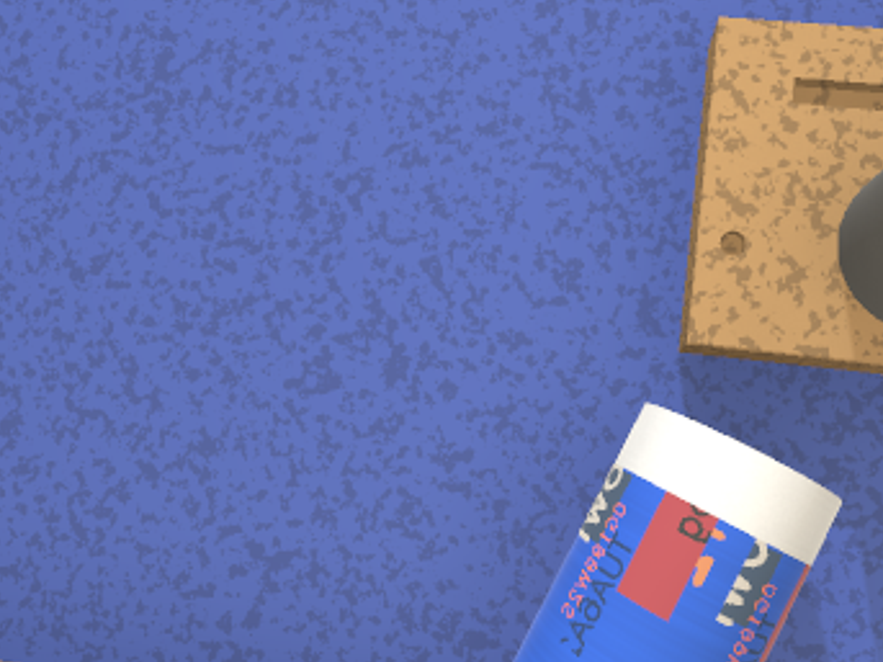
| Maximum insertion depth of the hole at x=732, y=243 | 0.3 cm |
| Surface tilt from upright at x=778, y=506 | 71° |
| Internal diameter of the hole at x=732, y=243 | 0.6 cm |
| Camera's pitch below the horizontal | 78° |
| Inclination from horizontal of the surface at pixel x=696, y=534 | 10° |
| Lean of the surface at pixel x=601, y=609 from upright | 54° |
